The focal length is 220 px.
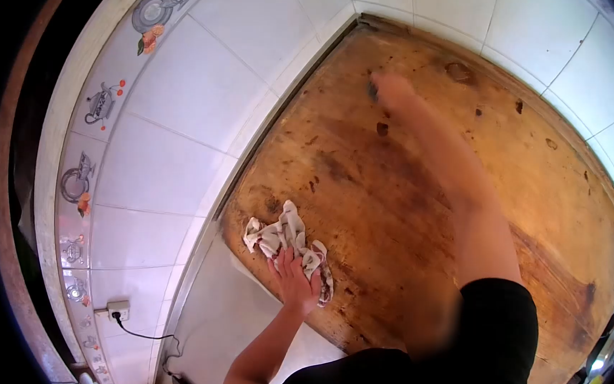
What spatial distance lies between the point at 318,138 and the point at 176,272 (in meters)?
0.620

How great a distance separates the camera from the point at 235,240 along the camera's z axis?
0.567m

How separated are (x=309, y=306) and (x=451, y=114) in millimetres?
534

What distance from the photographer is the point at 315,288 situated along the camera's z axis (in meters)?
0.434

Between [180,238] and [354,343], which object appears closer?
[354,343]

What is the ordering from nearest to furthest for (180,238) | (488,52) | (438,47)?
(488,52) < (438,47) < (180,238)

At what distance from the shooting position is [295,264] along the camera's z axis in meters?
0.452

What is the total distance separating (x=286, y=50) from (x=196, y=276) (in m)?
0.745

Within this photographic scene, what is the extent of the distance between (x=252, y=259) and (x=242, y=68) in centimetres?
46.1

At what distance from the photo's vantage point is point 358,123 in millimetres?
476

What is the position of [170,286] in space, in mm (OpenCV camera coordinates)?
(-490, 331, 612)

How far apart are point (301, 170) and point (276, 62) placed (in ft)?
0.916

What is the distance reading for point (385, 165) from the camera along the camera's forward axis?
44.0 centimetres

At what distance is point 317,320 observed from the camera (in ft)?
1.464

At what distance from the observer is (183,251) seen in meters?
0.590

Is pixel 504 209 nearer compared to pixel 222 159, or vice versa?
pixel 504 209

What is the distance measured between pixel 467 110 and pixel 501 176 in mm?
171

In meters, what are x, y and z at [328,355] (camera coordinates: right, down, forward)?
(0.045, 0.431, 0.457)

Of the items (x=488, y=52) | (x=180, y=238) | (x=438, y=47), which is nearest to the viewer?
(x=488, y=52)

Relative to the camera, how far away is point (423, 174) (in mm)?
404

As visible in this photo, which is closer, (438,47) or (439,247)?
(439,247)

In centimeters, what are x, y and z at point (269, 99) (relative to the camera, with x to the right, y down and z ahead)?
(-10.2, -24.2, 53.9)

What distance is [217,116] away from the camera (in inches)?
17.84
